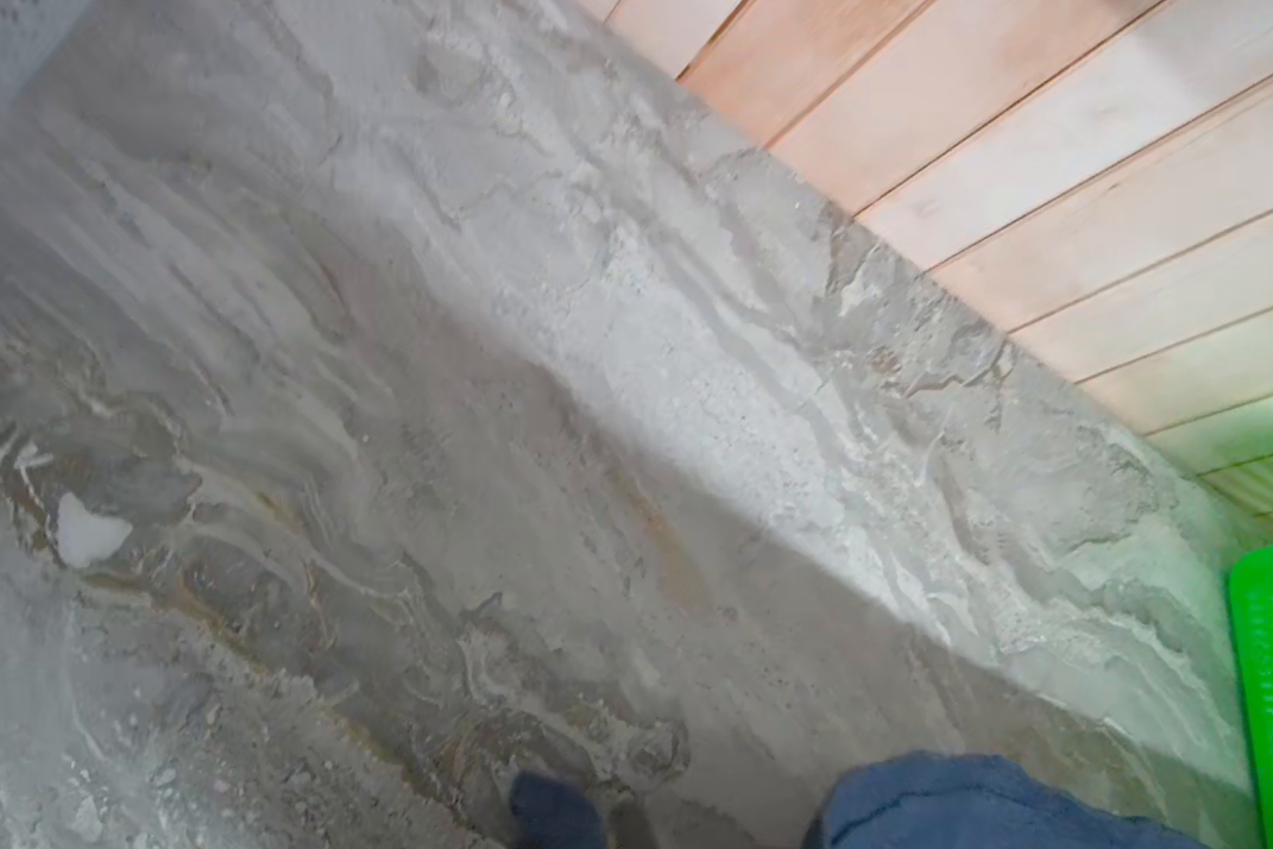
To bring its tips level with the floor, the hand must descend 19.2 cm.
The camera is 28.6 cm above the floor.
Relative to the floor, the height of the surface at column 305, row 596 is 0.0 cm.
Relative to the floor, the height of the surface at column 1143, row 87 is 12.7 cm.
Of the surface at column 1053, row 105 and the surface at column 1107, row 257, the surface at column 1053, row 105 is higher.
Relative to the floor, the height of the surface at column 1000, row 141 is 6.7 cm.
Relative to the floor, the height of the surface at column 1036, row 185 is 6.1 cm.
